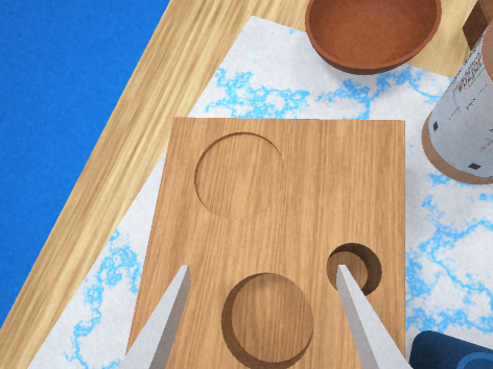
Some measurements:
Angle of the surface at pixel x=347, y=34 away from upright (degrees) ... 90°
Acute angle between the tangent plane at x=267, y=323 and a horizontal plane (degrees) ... 0°
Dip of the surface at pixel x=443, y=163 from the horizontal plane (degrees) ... 90°
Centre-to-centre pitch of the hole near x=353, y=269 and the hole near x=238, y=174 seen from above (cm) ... 7.9 cm
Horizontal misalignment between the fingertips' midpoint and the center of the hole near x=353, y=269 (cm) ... 4.1 cm
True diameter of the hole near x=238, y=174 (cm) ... 5.2 cm
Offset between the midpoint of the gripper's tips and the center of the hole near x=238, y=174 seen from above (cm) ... 5.7 cm
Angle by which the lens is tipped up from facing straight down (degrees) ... 22°
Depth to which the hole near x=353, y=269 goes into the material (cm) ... 4.5 cm
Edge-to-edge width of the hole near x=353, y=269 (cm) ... 2.6 cm
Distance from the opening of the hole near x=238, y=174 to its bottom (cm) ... 0.3 cm
